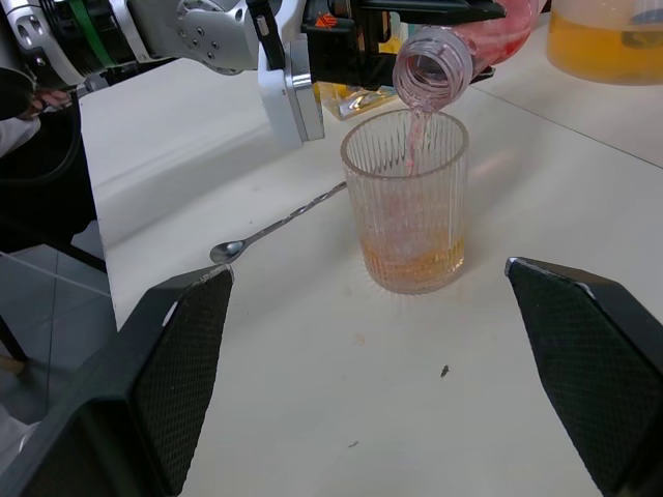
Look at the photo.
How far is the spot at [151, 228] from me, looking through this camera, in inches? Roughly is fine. 14
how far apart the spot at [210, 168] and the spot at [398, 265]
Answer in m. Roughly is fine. 0.25
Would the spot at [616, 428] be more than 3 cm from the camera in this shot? Yes.
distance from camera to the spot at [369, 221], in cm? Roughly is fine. 23
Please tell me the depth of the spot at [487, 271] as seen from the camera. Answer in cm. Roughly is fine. 27
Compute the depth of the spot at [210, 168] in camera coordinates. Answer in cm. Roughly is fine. 42
